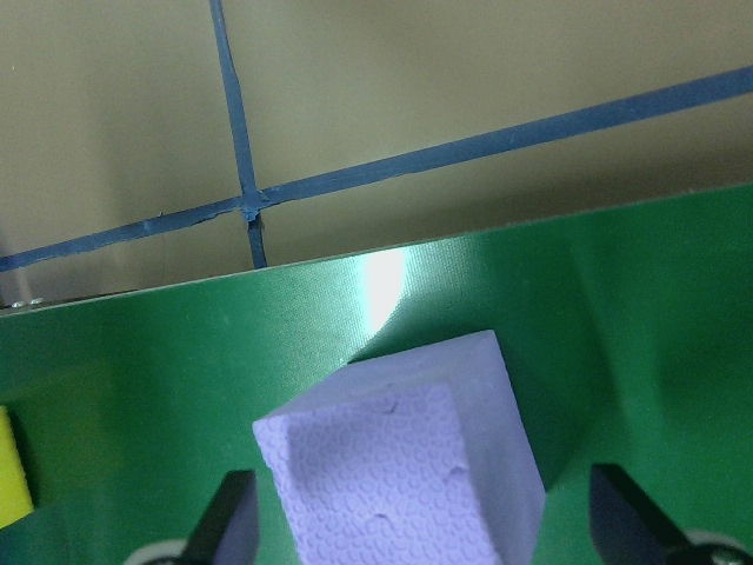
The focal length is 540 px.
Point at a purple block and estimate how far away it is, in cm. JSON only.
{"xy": [401, 462], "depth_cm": 13.8}
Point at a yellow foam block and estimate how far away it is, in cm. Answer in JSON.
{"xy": [14, 489], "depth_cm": 28.3}
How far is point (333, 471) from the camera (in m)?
0.146
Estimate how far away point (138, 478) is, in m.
0.257
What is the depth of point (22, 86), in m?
0.360
